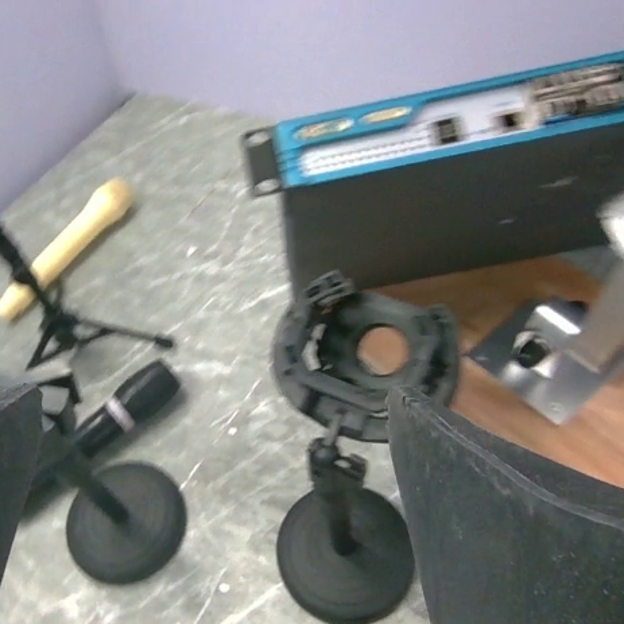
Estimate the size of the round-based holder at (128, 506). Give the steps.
Physical span ≈ 11.1 cm
Edges: (66, 523), (186, 523)
Apparent span = 186 − 66 = 120 px
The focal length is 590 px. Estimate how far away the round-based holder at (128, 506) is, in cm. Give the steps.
Depth = focal length × physical span ÷ apparent span = 590 × 11.1 ÷ 120 = 54.6 cm
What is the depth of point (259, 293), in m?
0.666
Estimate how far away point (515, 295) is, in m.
0.575
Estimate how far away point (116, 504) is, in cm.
49.9
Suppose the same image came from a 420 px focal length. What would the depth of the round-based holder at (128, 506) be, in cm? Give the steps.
Depth = focal length × physical span ÷ apparent span = 420 × 11.1 ÷ 120 = 38.9 cm
